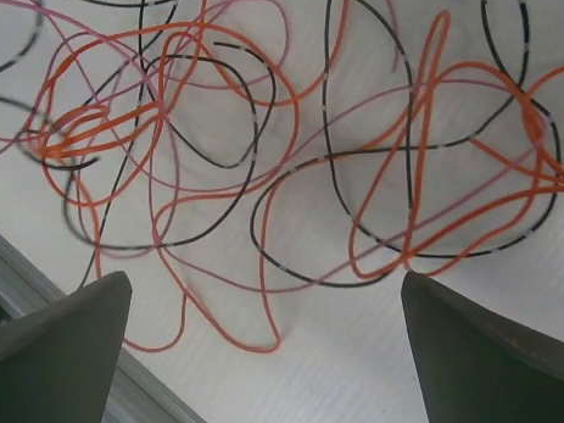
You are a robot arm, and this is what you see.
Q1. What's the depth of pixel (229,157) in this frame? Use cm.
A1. Around 22.2 cm.

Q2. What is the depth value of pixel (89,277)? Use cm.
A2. Around 27.5 cm.

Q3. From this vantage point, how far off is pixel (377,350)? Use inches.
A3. Around 8.2 in.

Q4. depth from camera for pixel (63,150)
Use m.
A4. Around 0.265 m.

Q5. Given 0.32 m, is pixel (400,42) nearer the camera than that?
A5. Yes.

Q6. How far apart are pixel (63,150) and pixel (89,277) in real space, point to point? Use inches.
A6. Around 2.9 in.

